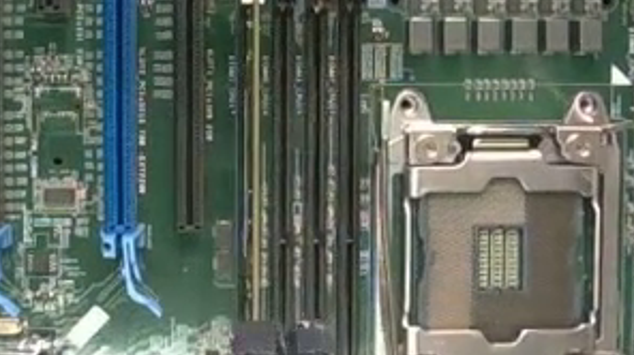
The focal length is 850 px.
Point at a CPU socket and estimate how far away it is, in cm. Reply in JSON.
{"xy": [502, 210], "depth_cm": 25.9}
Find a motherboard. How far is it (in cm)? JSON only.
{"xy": [268, 50], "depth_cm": 25.8}
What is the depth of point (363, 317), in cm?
26.1
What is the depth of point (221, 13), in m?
0.26
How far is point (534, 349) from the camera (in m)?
0.26
